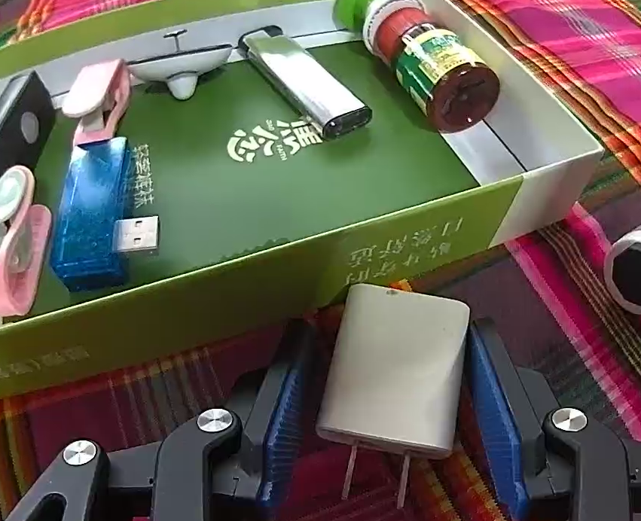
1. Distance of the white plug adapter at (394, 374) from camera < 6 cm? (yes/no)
No
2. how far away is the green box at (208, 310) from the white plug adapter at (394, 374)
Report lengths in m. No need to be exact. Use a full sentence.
Taking depth into account, the white plug adapter at (394, 374) and the green box at (208, 310) are 0.05 m apart.
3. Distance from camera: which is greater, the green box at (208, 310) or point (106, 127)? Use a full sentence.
Comparing how far the green box at (208, 310) and point (106, 127) are from the camera, the farther is point (106, 127).
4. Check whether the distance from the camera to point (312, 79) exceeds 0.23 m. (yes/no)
No
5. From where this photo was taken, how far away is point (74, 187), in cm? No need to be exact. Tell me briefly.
Point (74, 187) sits 13 cm from the camera.
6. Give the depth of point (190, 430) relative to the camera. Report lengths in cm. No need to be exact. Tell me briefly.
The camera is separated from point (190, 430) by 8 cm.
